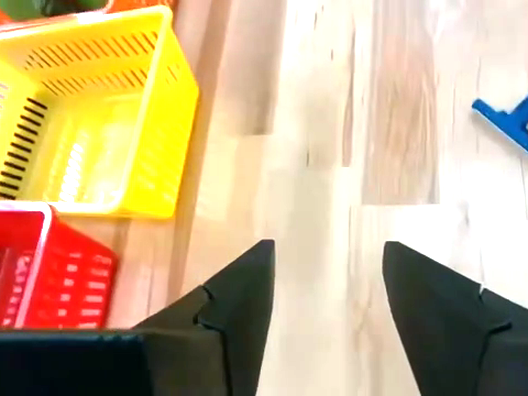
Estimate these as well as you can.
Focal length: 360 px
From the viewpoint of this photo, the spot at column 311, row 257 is 7.1 in away.
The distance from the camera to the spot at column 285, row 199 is 7.7 in.
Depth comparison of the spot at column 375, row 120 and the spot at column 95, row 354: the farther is the spot at column 375, row 120.
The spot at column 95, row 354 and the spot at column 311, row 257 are 5.9 in apart.
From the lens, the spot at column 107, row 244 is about 9.0 in away.
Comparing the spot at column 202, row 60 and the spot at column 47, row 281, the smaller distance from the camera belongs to the spot at column 47, row 281.
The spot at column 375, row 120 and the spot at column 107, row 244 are 6.9 in apart.
